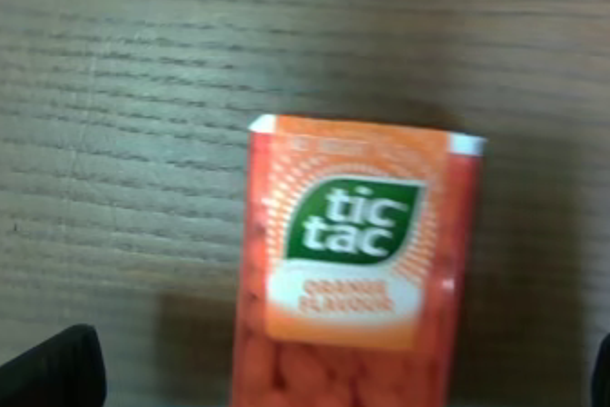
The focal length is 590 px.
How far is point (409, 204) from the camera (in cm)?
9.3
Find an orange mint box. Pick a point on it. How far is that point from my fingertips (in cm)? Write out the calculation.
Where the fingertips would meet: pixel (337, 370), depth ≈ 9.6 cm
Orange mint box: pixel (362, 188), depth ≈ 9.3 cm
Ahead = object depth - fingertip depth = 9.3 - 9.6 = -0.3 cm
Right of the fingertips ≈ 0.4 cm
Down from the fingertips ≈ -3.0 cm
Total distance = √(ahead² + right² + down²) = √((-0.3)² + 0.4² + (-3.0)²) = 3.0 cm
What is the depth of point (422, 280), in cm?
9.4
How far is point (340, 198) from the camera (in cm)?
9.3
